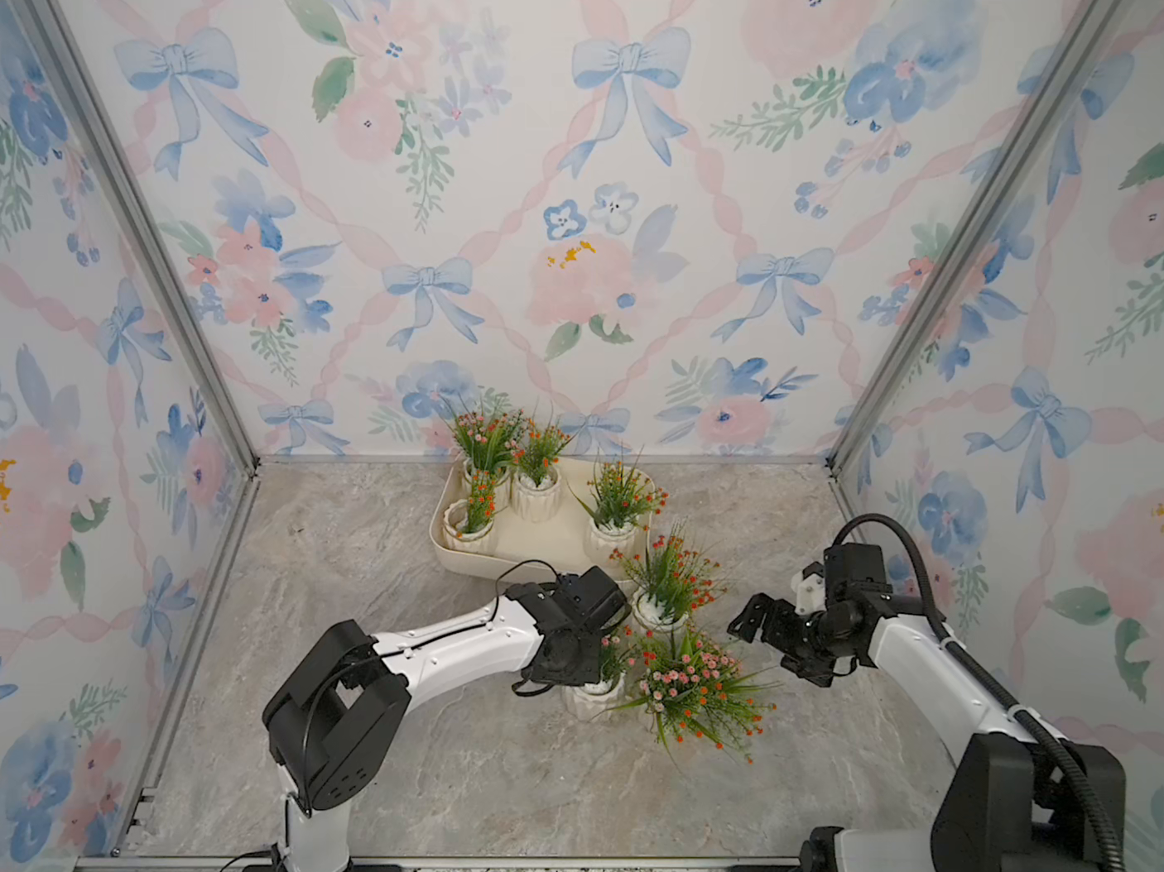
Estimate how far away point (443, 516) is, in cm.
104.1
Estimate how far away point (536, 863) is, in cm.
79.5
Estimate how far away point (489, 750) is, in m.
0.876
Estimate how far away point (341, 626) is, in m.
0.509
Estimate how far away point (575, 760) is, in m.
0.868
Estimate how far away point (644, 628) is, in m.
0.924
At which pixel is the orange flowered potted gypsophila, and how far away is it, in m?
(473, 515), 1.029 m
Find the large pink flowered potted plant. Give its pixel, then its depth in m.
(695, 689), 0.763 m
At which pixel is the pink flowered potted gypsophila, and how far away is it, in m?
(484, 441), 1.042 m
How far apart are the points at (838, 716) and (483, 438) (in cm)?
69.0
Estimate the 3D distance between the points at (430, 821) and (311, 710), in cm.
40.2
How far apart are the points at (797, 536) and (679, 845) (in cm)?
59.7
